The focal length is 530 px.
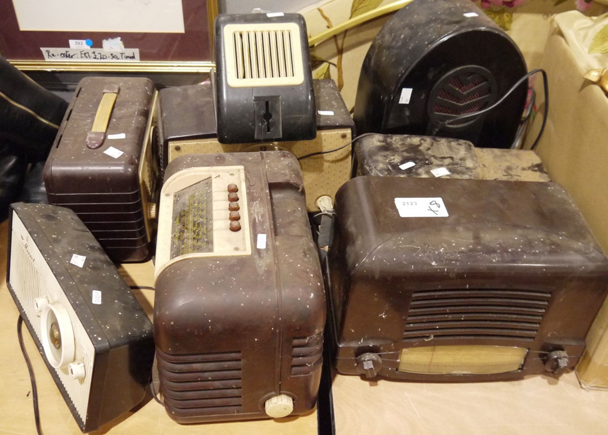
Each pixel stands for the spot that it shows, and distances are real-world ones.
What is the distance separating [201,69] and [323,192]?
21.5 inches

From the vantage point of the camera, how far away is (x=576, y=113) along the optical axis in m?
1.18

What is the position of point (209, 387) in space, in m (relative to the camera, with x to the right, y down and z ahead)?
(-0.16, 0.29, 0.89)

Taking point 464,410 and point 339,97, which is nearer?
point 464,410

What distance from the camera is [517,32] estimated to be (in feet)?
5.06

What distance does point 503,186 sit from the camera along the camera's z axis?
1065 mm

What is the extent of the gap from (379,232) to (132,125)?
2.15 feet

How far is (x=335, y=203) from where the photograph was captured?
109cm

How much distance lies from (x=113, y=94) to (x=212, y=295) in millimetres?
750

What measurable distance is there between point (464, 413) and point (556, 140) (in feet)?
2.21

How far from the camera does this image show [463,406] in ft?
3.44

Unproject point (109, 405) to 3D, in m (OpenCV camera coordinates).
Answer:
(-0.34, 0.33, 0.93)

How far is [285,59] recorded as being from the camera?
1.18 metres

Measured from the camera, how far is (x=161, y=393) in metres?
0.98

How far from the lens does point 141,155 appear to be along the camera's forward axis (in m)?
1.20

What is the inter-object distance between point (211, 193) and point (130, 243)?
0.36 m

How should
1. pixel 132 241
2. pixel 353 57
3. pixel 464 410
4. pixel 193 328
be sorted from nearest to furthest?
pixel 193 328, pixel 464 410, pixel 132 241, pixel 353 57

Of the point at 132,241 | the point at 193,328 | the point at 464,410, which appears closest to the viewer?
the point at 193,328

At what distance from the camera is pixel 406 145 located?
125 centimetres

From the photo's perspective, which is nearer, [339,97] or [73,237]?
[73,237]

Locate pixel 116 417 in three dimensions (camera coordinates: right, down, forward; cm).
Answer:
(-34, 36, 96)

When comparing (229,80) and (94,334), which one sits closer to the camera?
(94,334)

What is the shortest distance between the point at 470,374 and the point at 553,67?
0.78m
